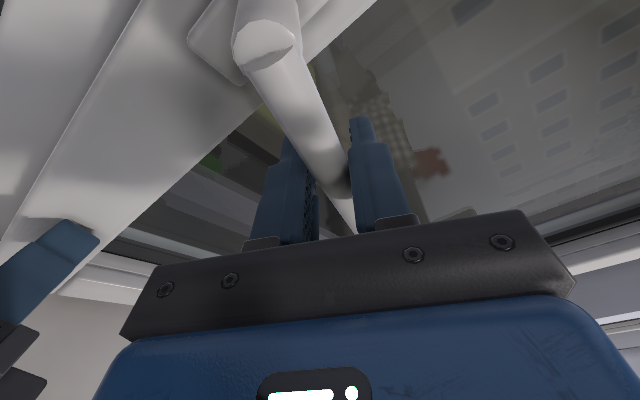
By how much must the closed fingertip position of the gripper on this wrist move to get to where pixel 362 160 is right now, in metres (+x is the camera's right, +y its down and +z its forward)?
(0.011, 0.013, -0.041)

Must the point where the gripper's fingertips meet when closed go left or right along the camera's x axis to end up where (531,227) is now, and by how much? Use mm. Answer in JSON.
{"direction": "right", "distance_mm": 38}

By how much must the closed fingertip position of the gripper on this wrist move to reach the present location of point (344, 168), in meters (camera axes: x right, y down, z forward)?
(0.004, 0.015, -0.032)

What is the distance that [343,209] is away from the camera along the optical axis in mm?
143

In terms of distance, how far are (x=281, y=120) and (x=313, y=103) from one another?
0.012m

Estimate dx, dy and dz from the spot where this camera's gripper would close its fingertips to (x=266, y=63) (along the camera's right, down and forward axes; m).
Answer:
(-0.021, -0.010, -0.072)

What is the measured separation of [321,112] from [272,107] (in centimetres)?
1.7

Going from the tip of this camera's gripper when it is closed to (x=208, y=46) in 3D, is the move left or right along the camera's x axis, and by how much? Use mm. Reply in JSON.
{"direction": "left", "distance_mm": 50}

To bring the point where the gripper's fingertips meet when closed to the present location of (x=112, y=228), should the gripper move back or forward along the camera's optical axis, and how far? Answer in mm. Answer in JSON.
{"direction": "forward", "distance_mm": 71}

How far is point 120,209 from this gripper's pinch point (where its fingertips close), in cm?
16.4

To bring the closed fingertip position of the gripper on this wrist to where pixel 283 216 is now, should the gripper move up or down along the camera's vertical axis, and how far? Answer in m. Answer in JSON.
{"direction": "down", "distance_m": 0.034}

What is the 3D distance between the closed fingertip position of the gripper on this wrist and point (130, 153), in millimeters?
117

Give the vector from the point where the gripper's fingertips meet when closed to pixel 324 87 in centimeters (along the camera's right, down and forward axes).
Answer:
(2.6, -78.3, 186.5)

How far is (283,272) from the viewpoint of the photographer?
0.215ft

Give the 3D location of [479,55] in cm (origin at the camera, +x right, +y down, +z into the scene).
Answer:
(110.3, -99.9, 193.3)

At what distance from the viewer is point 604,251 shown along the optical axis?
1.336 feet

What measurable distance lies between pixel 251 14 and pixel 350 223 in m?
0.110

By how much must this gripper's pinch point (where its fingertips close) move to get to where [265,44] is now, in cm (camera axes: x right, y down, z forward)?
(-2.1, -1.5, -7.3)

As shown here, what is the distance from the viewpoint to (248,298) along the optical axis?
0.063 meters

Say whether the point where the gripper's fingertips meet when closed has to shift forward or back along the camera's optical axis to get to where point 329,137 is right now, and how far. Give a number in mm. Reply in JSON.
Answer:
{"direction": "back", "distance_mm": 47}
